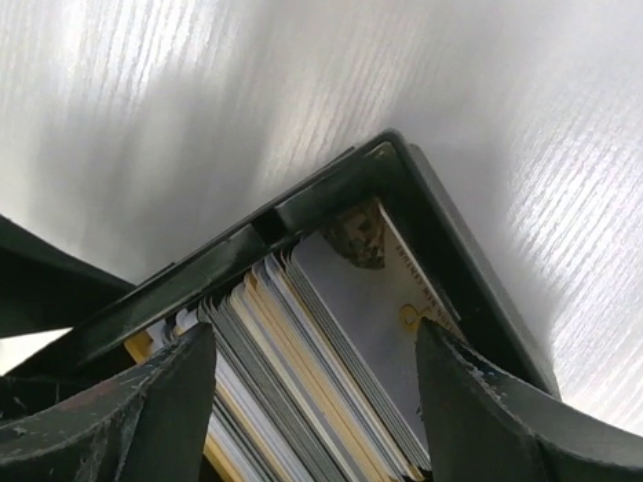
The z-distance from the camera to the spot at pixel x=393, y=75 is one hundred eighty millimetres.
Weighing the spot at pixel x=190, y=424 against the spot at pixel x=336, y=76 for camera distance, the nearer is the spot at pixel x=190, y=424.
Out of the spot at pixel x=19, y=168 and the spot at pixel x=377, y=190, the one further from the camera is the spot at pixel x=19, y=168.
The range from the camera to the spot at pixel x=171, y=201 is two hundred eighteen millimetres.
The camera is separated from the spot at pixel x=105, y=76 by two hundred nine millimetres.
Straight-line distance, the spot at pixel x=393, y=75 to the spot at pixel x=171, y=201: one hundred millimetres.
